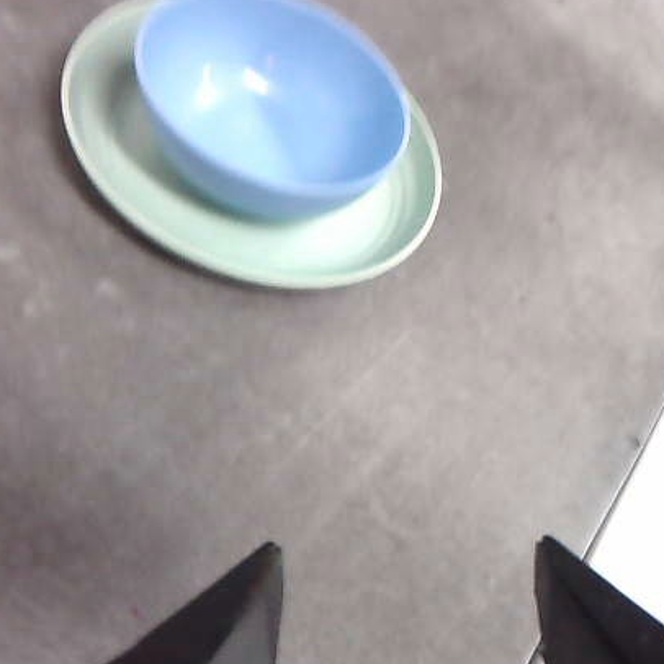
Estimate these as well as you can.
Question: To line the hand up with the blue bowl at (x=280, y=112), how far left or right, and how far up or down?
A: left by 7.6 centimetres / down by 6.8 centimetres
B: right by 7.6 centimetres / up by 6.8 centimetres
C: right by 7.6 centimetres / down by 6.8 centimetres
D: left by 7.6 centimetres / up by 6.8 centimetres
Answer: D: left by 7.6 centimetres / up by 6.8 centimetres

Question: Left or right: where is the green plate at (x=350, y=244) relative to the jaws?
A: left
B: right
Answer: A: left

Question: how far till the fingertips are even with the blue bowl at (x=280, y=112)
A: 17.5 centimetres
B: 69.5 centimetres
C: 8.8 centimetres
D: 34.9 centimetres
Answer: D: 34.9 centimetres

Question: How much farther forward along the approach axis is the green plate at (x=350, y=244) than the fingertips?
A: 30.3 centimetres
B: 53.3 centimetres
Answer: A: 30.3 centimetres

